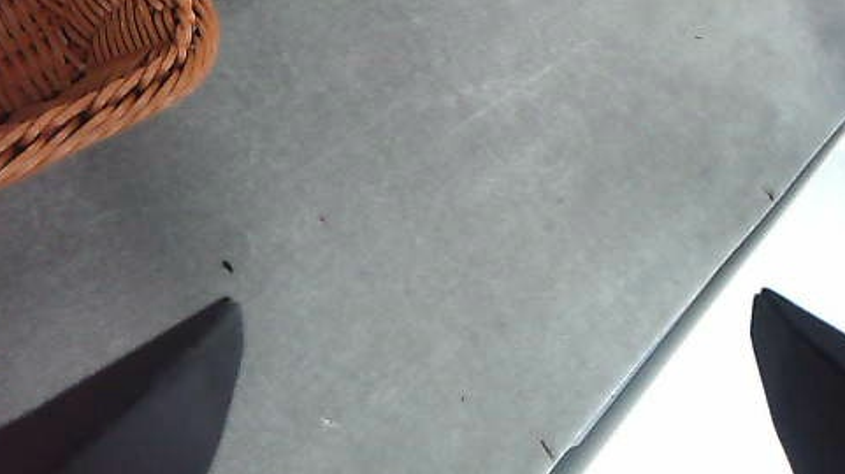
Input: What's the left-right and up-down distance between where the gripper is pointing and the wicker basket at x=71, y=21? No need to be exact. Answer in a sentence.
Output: The planar move that aligns the end effector with the wicker basket is 163 millimeters left and 1 millimeter up.
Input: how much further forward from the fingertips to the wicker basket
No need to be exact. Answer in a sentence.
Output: In the gripper's forward direction, the gap from the tips to the wicker basket measures 192 millimeters.
